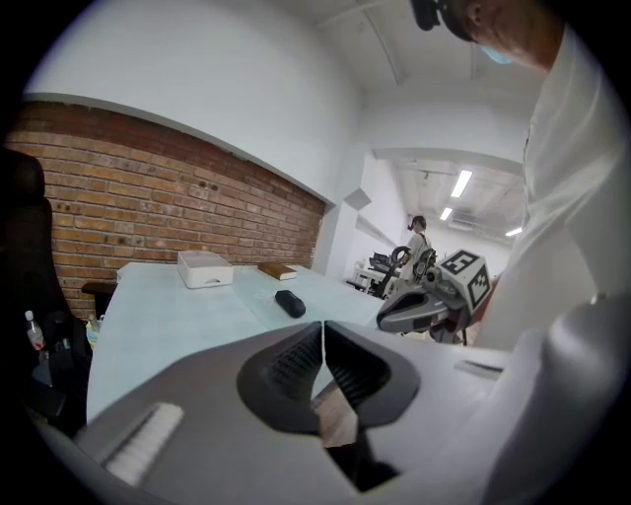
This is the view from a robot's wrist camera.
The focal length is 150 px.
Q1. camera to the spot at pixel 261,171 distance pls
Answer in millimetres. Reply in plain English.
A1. Measured from the camera, the spot at pixel 261,171 is 931 mm away.

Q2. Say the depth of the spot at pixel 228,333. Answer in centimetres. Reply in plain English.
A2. The spot at pixel 228,333 has a depth from the camera of 32.4 cm.

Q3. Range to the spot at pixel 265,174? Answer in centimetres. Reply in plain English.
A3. Along the camera's viewing axis, the spot at pixel 265,174 is 96.2 cm out.

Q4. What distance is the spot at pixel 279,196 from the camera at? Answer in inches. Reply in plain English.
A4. The camera is separated from the spot at pixel 279,196 by 43.6 in.

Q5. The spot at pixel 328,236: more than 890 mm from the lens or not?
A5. yes

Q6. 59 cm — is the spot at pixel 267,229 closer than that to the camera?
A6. no

